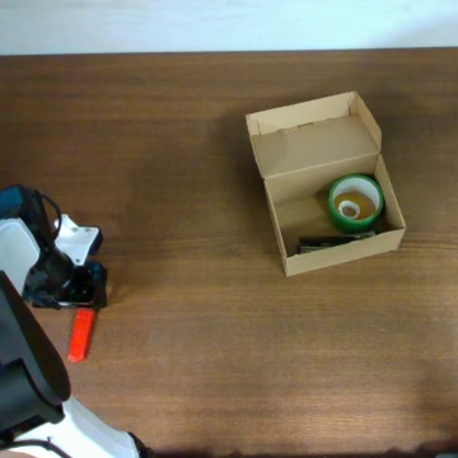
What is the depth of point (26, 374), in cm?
47.7
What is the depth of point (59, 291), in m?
0.797
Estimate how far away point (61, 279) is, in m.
0.780
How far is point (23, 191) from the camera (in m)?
0.774
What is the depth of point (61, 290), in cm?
79.7
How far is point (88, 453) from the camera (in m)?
0.584
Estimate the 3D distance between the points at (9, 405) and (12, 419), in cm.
1.6
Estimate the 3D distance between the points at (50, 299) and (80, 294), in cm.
4.3
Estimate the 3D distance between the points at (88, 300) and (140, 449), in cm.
23.0
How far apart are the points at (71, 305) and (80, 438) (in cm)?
29.9
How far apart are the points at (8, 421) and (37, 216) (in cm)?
28.8
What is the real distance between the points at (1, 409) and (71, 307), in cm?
36.8
